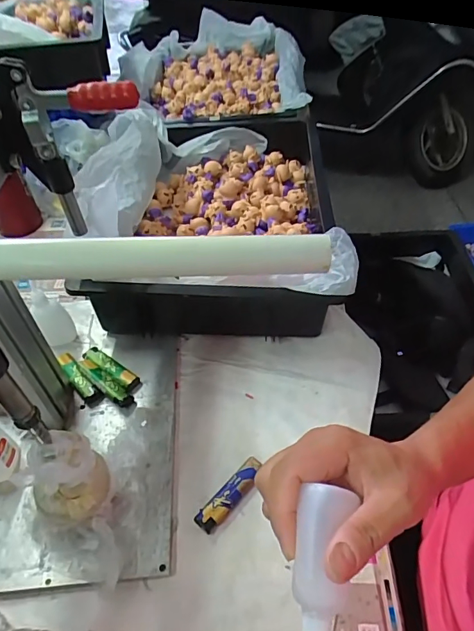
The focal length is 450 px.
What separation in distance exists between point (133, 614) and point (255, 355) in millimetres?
282

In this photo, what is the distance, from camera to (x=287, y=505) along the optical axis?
24.9cm

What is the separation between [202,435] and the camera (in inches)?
18.80

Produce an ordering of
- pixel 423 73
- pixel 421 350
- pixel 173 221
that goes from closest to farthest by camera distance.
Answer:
pixel 173 221 → pixel 421 350 → pixel 423 73

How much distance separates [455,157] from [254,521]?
6.463ft

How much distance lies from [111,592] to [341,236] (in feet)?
1.384

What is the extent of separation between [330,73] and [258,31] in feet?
3.919

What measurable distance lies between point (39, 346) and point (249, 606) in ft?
0.989

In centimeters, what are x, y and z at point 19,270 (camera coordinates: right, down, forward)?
(-10.6, -2.2, 22.0)

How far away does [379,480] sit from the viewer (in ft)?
0.861

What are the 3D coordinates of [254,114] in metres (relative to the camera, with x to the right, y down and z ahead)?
(0.031, -0.363, 0.809)

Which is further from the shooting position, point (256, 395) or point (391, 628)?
point (256, 395)

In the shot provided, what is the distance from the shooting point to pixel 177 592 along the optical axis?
375mm

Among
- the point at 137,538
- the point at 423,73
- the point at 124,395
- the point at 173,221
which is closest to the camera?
the point at 137,538

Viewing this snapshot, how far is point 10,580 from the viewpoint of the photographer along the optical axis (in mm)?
384

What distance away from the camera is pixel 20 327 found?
1.340 feet

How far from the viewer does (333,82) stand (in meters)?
2.083

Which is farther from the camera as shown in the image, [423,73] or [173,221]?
[423,73]

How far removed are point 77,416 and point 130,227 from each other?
0.278 meters

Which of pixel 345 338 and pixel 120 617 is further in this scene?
pixel 345 338

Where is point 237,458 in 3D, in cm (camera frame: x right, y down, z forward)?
(0.1, 14.6, 45.9)

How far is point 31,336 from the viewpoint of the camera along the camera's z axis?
429 millimetres

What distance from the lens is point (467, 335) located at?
2.445ft
